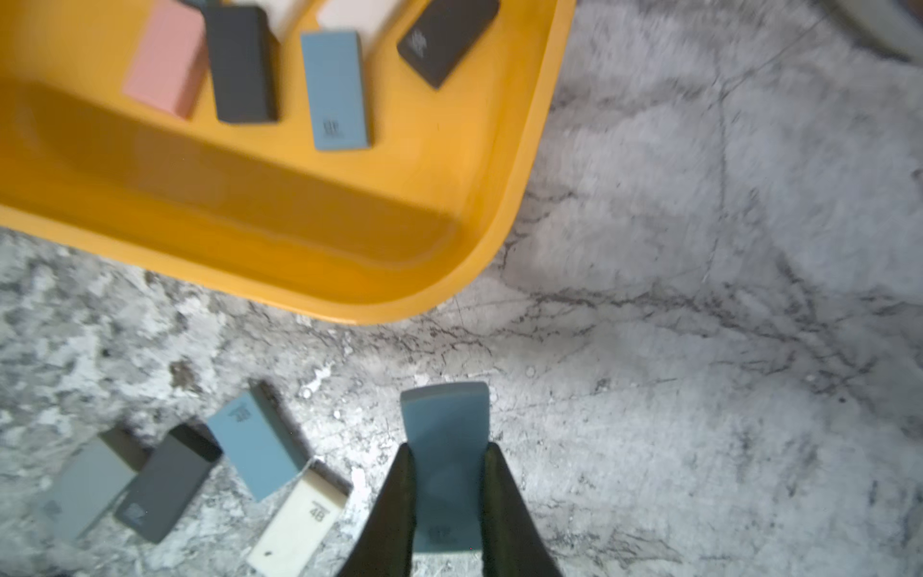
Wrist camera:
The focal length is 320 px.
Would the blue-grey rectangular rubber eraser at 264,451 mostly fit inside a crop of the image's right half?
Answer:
no
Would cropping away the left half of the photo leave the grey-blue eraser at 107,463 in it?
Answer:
no
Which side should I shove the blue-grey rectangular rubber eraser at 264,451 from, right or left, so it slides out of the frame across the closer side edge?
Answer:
right
